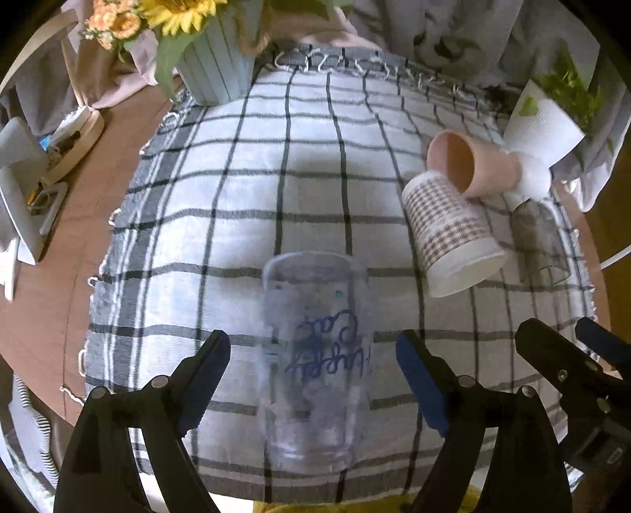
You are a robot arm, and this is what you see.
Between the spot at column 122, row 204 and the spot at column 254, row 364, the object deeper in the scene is the spot at column 122, row 204.
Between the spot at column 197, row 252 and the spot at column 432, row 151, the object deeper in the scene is the spot at column 432, row 151.
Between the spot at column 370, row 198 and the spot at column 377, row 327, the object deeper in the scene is the spot at column 370, row 198.
